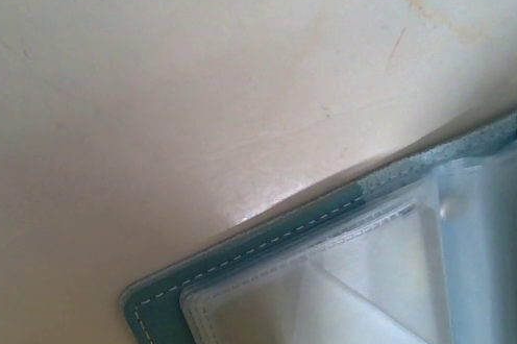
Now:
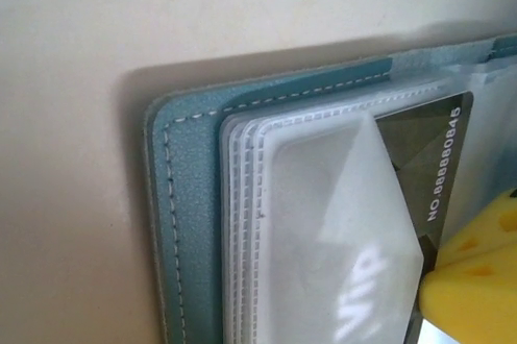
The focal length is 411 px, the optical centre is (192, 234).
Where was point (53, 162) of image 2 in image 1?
[46, 335]
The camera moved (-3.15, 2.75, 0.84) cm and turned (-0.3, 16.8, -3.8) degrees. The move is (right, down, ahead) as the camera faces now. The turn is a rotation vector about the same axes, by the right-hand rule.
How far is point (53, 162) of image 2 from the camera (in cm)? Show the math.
Same point in image 1: (46, 335)
Lens distortion: small
Corrected for the turn = (46, 335) rotated by (0.3, -16.8, 3.8) degrees = (-118, 334)
Parallax in y = 334 - 162 = 172 px
Pixels from centre = 334 - 234 = 100 px
Depth = (focal length × move down - pixels from centre × move ahead) / parallax = (411 × 2.75 - 100 × 0.84) / 172 = (1130.25 - 84) / 172 = 1046.25 / 172 = 6.1 cm
